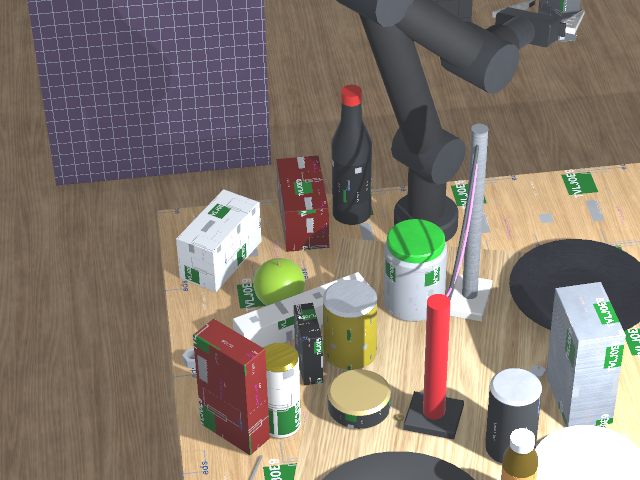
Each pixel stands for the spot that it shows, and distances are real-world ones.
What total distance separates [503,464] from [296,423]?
0.29 meters

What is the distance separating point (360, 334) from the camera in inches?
88.38

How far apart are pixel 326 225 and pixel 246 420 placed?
16.63 inches

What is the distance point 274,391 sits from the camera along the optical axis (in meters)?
2.14

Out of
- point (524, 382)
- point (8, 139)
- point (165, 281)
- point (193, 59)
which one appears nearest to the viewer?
point (524, 382)

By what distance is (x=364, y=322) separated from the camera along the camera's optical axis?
2234 mm

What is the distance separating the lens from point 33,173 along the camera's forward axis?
3.84 m

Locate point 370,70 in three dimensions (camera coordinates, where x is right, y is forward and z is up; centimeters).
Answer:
(12.6, 412.4, 42.3)

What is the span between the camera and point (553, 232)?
250.5 centimetres

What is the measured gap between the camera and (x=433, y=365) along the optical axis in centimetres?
213.5

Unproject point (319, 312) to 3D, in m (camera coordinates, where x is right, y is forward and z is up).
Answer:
(-0.001, 2.333, -0.102)

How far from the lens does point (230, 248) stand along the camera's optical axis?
7.912 feet

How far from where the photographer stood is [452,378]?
2.28 m

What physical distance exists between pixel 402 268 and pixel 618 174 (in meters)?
0.49

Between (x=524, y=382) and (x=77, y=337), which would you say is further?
(x=77, y=337)

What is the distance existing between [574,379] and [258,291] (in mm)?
484

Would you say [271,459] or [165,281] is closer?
[271,459]
